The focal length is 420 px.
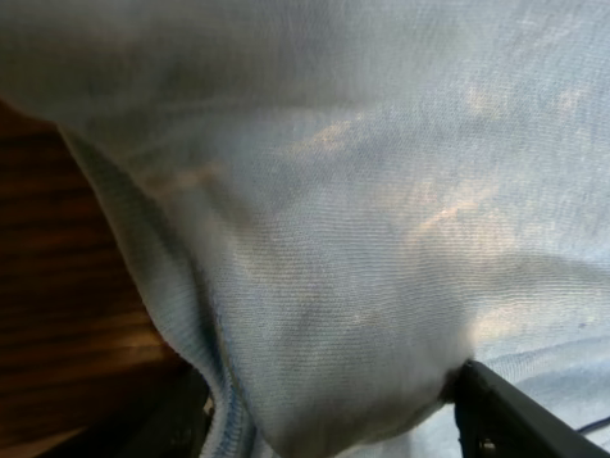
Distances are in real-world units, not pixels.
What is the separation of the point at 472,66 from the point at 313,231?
44mm

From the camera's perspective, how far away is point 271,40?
68 mm

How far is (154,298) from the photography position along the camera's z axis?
0.271ft

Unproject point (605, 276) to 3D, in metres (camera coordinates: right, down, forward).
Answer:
(0.077, 0.012, 0.101)

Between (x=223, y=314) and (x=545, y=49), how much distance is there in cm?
8.1

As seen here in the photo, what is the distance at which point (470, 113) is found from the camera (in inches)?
3.18

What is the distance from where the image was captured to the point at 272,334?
0.084 meters

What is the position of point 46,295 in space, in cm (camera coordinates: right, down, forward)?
(-4.9, 1.3, 8.3)

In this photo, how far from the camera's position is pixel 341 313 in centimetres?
8.6

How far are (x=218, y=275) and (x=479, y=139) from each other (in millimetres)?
59

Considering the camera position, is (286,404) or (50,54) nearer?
(50,54)

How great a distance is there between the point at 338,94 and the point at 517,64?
0.118 ft

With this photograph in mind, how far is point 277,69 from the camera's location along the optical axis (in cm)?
7.0

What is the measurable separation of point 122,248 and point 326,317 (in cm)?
4.1

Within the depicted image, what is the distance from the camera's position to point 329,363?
0.088 meters

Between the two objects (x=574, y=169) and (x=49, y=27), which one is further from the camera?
(x=574, y=169)

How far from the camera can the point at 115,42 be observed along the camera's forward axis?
0.068m

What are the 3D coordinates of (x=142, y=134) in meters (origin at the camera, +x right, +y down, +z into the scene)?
(-0.028, -0.016, 0.074)

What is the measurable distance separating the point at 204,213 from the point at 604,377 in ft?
0.408

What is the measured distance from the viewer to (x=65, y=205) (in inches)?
3.14
